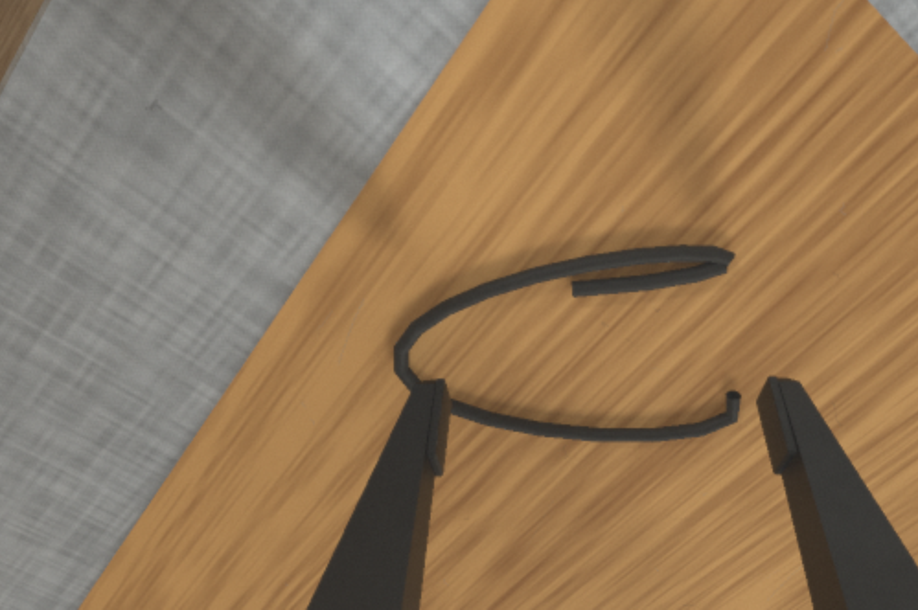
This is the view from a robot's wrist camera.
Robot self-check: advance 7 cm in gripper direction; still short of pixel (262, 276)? no
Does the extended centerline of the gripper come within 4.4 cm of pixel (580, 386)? yes
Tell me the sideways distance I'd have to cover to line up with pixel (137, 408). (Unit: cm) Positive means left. +13.1
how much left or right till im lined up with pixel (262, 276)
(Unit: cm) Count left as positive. +8.6
